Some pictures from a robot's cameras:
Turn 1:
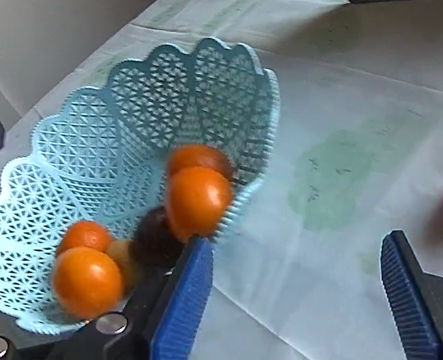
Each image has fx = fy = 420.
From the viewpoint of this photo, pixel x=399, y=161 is 21.1 centimetres away.
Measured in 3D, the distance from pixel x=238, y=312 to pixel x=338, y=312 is 4.9 centimetres.
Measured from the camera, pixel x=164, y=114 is 31.1 centimetres away.
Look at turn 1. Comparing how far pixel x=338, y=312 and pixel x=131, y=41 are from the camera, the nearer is pixel x=338, y=312.
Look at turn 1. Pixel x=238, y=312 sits 19.8 centimetres from the camera.
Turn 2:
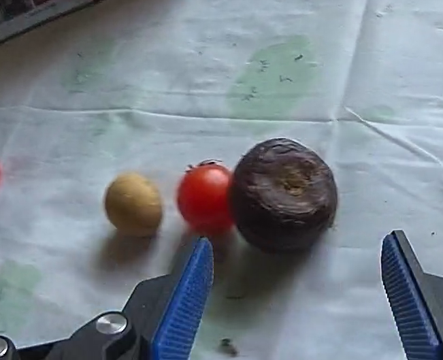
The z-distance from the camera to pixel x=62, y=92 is 28.1 centimetres.
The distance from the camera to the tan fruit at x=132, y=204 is 17.1 centimetres.
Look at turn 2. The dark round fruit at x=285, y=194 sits 14.1 centimetres from the camera.
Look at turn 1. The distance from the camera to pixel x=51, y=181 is 30.4 centimetres.
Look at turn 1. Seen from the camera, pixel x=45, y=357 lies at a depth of 7.9 centimetres.
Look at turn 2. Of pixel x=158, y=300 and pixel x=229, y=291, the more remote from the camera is pixel x=229, y=291.
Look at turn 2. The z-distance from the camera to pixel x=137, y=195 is 17.2 centimetres.
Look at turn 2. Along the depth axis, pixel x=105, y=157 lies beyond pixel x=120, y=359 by 14.4 centimetres.
